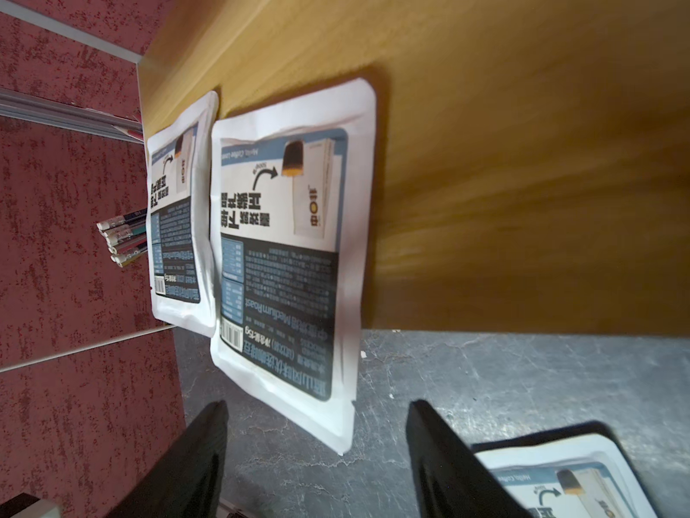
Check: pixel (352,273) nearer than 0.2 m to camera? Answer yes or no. yes
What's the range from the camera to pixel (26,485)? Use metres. around 0.412 m
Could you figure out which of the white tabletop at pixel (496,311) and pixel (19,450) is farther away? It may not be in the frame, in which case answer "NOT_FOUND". NOT_FOUND
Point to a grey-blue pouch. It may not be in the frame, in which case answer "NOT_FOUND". (285,268)
